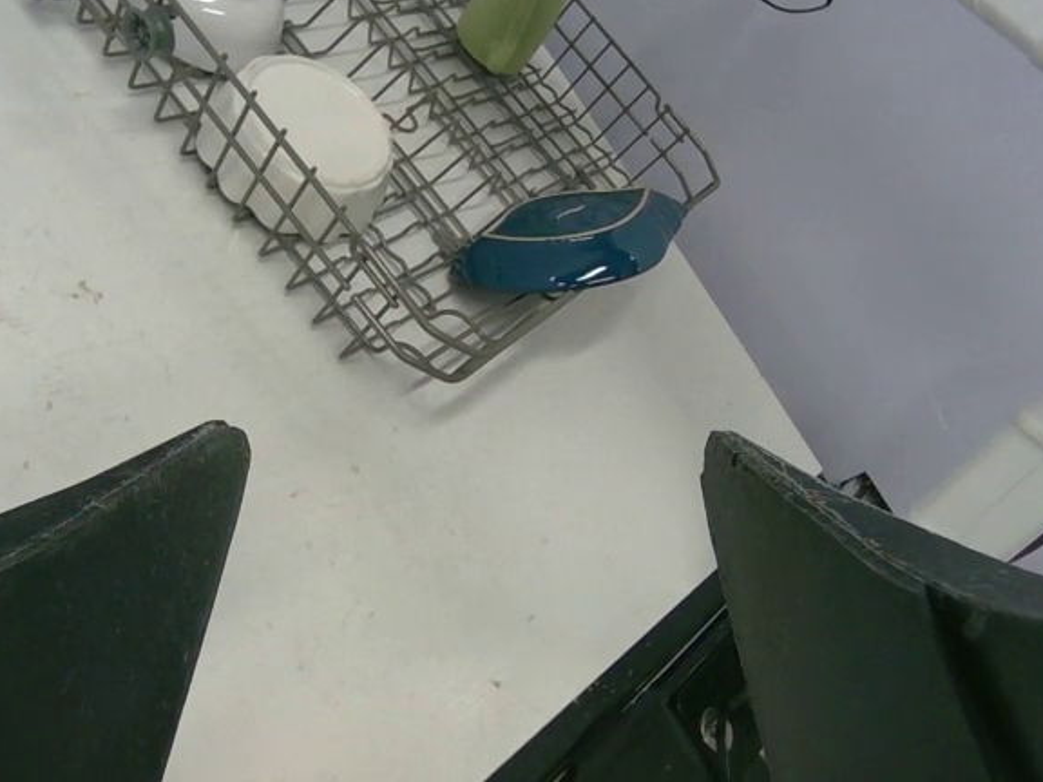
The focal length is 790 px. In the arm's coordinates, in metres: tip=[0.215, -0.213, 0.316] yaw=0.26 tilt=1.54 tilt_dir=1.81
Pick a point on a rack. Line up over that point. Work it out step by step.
Rack: pixel (431, 357)
Spot straight below the gripper: (108, 727)
Gap right in the image ~ 0.127 m
Gap up in the image ~ 0.234 m
Image right, in the arm's axes = (cos(yaw), sin(yaw)) = (cos(0.26), sin(0.26)) = (0.966, 0.257)
Image up, in the arm's axes = (-sin(yaw), cos(yaw)) = (-0.257, 0.966)
Move = gap right * image right + gap up * image up = 0.127 * (0.966, 0.257) + 0.234 * (-0.257, 0.966) = (0.063, 0.259) m
Goal = tip + move = (0.215, -0.213) + (0.063, 0.259) = (0.278, 0.046) m
Length of the move = sqrt(0.063**2 + 0.259**2) = 0.267 m
Lined up to begin with (within 0.02 m)? 0.267 >= 0.02, so no
